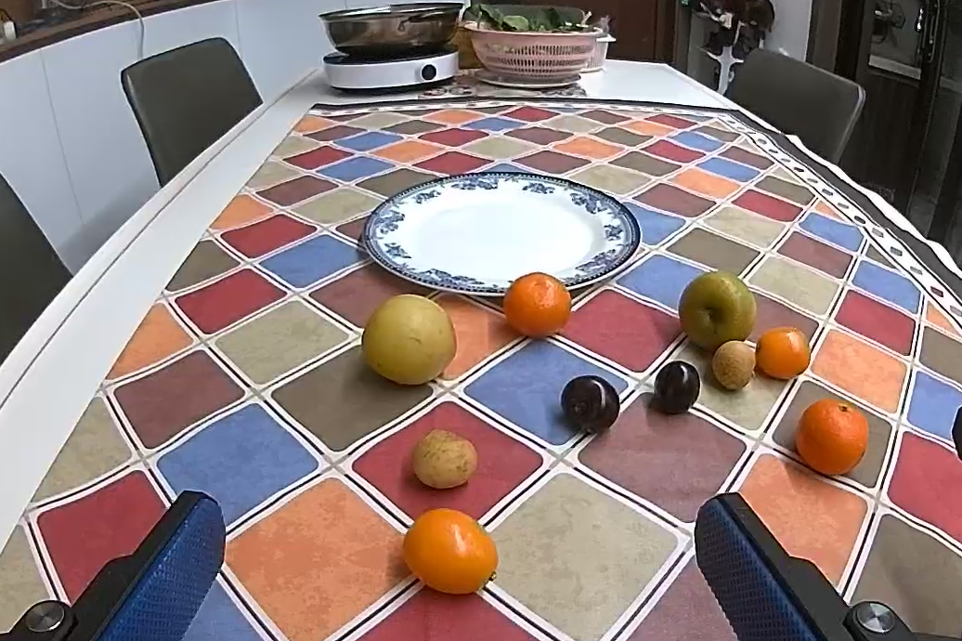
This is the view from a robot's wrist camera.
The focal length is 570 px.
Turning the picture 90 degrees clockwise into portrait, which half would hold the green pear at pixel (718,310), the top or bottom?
bottom

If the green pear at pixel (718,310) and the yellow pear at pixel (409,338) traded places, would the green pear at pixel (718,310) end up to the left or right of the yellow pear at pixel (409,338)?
left

